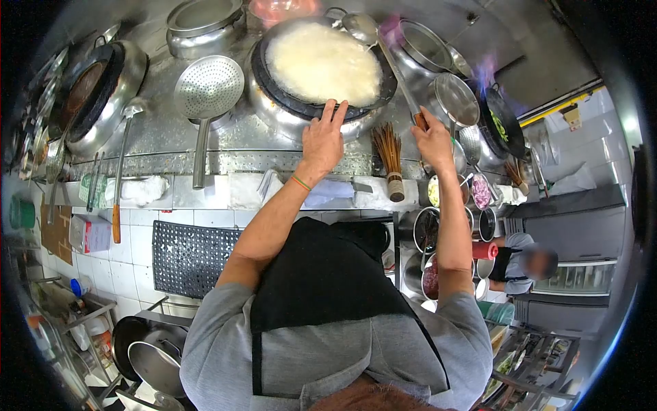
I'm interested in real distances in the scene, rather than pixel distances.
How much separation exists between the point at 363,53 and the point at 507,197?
104.1 centimetres

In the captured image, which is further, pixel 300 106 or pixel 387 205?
pixel 387 205

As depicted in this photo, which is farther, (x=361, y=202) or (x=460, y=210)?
(x=361, y=202)

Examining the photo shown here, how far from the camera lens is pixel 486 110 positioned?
29.59 inches

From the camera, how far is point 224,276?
1.028 feet

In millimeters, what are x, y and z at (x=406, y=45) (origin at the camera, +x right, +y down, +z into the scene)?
(349, -655, 684)

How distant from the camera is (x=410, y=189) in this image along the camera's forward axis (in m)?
0.66

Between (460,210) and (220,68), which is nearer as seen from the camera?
(460,210)

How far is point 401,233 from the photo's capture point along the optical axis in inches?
27.48

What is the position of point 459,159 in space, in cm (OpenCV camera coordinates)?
(55.8, -16.0, 73.8)

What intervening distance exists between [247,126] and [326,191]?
33.5cm

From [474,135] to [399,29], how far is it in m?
0.62

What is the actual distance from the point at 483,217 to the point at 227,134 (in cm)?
108.7

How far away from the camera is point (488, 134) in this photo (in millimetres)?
796

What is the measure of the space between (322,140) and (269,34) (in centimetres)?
41.5

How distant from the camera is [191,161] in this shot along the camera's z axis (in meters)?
0.56

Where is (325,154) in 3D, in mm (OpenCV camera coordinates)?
(0, -87, 415)

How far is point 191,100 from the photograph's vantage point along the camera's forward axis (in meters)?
0.52

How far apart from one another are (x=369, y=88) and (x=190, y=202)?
61.3cm

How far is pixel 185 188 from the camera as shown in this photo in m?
0.51

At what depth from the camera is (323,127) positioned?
423mm
